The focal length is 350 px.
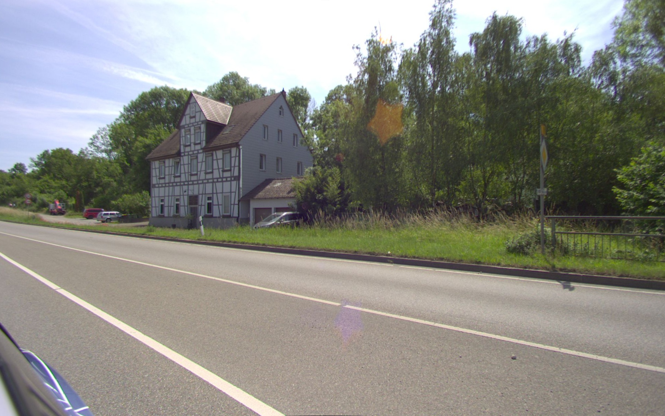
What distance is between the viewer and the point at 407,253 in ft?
29.8

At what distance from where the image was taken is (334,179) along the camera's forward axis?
26.9 m

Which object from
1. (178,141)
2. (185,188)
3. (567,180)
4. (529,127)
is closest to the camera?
(529,127)

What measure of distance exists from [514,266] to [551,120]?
43.6ft

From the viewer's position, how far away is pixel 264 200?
31.2 metres

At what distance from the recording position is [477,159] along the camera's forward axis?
57.0 ft

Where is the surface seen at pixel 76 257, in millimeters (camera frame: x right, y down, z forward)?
(-8072, 1592, 11100)

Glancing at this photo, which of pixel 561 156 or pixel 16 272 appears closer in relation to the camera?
pixel 16 272

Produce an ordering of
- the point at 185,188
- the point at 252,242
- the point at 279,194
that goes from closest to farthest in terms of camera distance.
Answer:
the point at 252,242, the point at 279,194, the point at 185,188

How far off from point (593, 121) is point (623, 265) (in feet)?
40.2

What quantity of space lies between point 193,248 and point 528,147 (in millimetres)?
15891

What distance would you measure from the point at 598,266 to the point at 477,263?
2179 millimetres

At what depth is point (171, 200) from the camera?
39500 millimetres

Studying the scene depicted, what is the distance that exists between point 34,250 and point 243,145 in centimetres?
2125

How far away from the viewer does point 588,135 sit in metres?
18.5

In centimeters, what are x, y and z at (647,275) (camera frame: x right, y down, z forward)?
(564, 118, 610)

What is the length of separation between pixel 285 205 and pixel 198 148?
13.6 m

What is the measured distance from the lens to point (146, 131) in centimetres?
7319

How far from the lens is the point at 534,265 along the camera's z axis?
7.26m

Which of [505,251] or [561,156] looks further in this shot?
[561,156]

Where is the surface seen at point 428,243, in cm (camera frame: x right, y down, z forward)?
(300, 106, 1021)

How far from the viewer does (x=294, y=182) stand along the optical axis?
3232 centimetres

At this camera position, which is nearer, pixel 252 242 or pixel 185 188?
pixel 252 242
